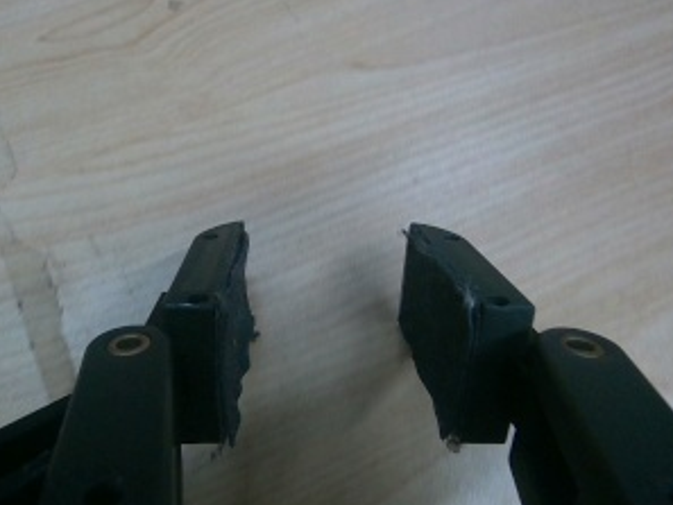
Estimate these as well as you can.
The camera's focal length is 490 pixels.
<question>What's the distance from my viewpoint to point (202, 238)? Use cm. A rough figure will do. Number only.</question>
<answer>9</answer>
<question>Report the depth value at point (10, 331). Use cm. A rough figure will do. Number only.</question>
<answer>10</answer>
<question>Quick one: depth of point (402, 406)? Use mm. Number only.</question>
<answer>107</answer>
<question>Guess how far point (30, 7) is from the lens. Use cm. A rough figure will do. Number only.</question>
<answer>14</answer>
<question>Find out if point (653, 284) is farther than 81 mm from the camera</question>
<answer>Yes</answer>
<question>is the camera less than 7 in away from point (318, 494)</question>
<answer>Yes</answer>
